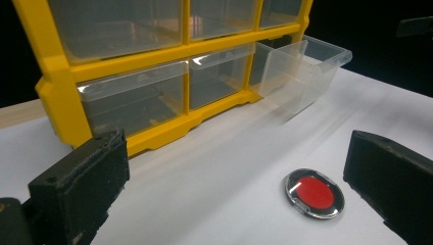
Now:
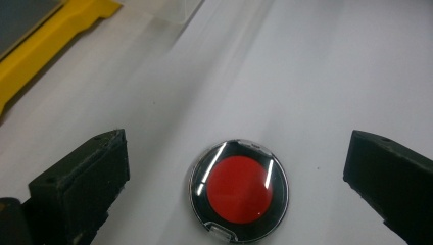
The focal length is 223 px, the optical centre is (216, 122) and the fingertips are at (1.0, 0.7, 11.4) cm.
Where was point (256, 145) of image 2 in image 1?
[326, 177]
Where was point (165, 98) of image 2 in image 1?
[276, 144]
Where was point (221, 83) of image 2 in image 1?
[309, 146]
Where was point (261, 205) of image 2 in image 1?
[326, 203]
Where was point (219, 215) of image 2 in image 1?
[301, 199]
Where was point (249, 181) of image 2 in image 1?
[320, 190]
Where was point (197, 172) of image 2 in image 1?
[292, 176]
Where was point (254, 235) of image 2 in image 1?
[320, 214]
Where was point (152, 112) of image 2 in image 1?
[268, 147]
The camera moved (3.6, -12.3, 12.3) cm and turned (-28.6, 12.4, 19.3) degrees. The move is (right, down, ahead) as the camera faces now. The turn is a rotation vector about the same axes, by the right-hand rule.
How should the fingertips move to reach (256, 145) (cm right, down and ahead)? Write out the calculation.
Match in image 1: (326, 177)
Lens distortion: small
With the camera's turn undone = (326, 177) rotated by (28.6, -12.4, -19.3) degrees = (267, 35)
Parallax in y = 35 − 145 = -110 px
Pixels from centre = 35 − 122 = -87 px
Depth = (focal length × move down − pixels from centre × move ahead) ÷ parallax = (223 × (-12.3) − (-87) × 12.3) ÷ (-110) = (-2742.9 − (-1070.1)) ÷ (-110) = -1672.8 ÷ (-110) = 15.2 cm
Right of the camera = (x − centre x) × depth ÷ focal length = (256 − 216) × 15.2 ÷ 223 = 2.7 cm
Down from the camera = (y − centre y) × depth ÷ focal length = (145 − 122) × 15.2 ÷ 223 = 1.6 cm
Offset = (right, down, depth) − fingertips = (2.7, 1.6, 15.2) − (1.0, 0.7, 11.4) = (1.7, 0.9, 3.8) cm
Would the fingertips close on that exact spot? no
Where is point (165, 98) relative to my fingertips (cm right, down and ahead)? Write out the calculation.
Match in image 1: (276, 144)
Lens distortion: small
With the camera's turn undone = (276, 144) rotated by (28.6, -12.4, -19.3) degrees = (214, 16)
Parallax in y = 16 − 98 = -82 px
Pixels from centre = 16 − 122 = -106 px
Depth = (focal length × move down − pixels from centre × move ahead) ÷ parallax = (223 × (-12.3) − (-106) × 12.3) ÷ (-82) = (-2742.9 − (-1303.8)) ÷ (-82) = -1439.1 ÷ (-82) = 17.5 cm
Right of the camera = (x − centre x) × depth ÷ focal length = (165 − 216) × 17.5 ÷ 223 = -4.0 cm
Down from the camera = (y − centre y) × depth ÷ focal length = (98 − 122) × 17.5 ÷ 223 = -1.9 cm
Offset = (right, down, depth) − fingertips = (-4.0, -1.9, 17.5) − (1.0, 0.7, 11.4) = (-5.0, -2.6, 6.1) cm
Would the fingertips close on that exact spot? no
